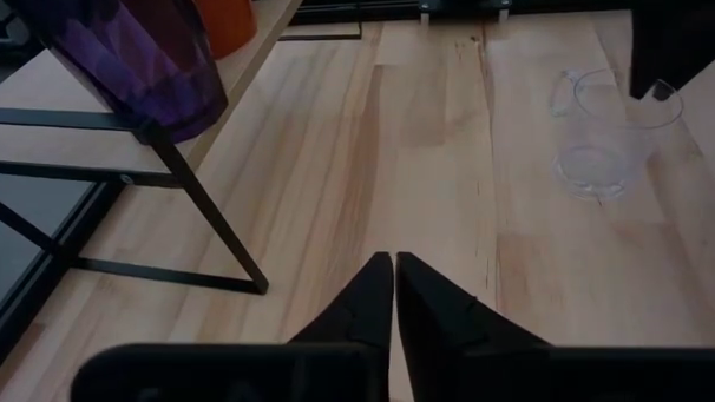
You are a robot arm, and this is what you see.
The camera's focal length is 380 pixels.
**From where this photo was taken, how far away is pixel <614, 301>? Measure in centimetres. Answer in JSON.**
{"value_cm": 27.2}

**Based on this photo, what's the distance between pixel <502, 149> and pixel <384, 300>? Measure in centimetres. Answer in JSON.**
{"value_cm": 34.4}

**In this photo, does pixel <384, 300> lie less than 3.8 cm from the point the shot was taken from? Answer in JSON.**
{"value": false}

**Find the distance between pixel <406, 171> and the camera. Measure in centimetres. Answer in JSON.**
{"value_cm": 38.0}

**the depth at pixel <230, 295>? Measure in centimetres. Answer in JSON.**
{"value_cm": 31.8}

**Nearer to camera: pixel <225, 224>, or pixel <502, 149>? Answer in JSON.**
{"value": "pixel <225, 224>"}

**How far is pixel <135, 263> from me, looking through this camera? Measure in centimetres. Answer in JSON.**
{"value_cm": 35.3}

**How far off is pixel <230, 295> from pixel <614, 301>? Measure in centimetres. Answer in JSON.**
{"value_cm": 29.6}

